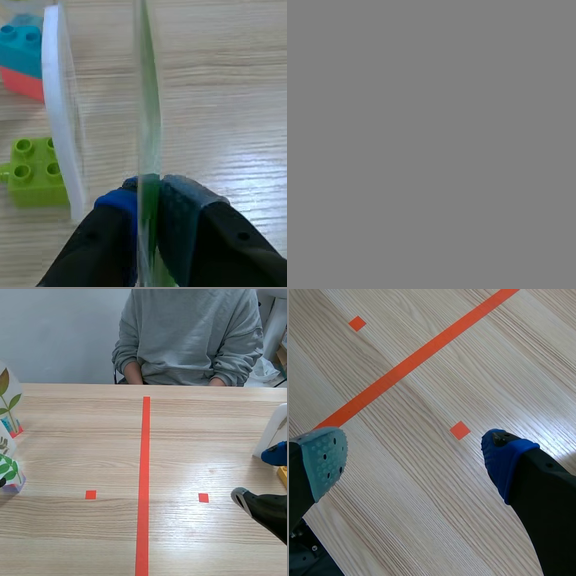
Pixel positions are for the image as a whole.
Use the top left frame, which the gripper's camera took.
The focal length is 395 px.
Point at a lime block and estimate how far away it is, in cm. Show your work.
Position in the image: (34, 172)
Endpoints: (19, 139), (38, 206)
Size in the image = sqrt((38 - 19)**2 + (206 - 139)**2) = 70 px
Real size ~ 3.6 cm
Depth = focal length * real size / size in the image = 395 * 3.6 / 70 = 20.3 cm
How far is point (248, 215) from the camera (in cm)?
20.8
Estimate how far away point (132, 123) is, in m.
0.241
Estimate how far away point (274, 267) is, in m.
0.078
